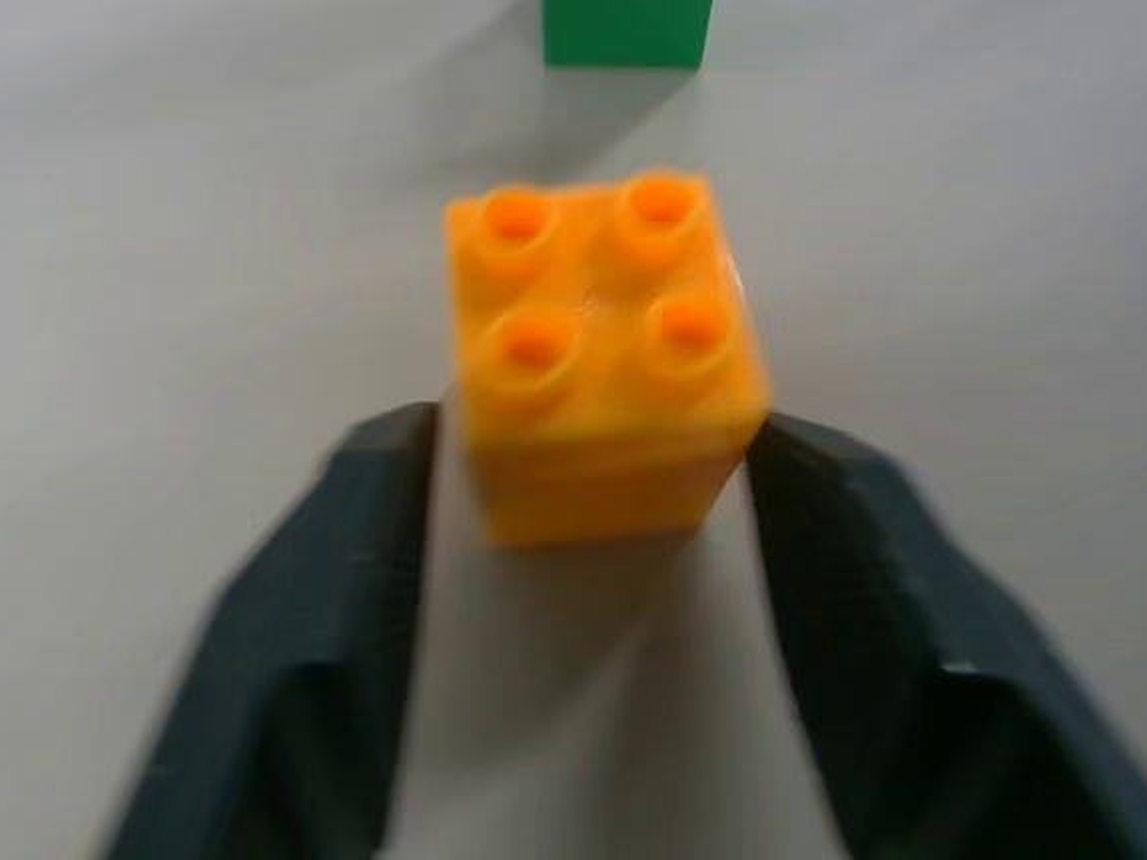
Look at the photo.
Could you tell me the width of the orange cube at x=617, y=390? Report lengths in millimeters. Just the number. 33
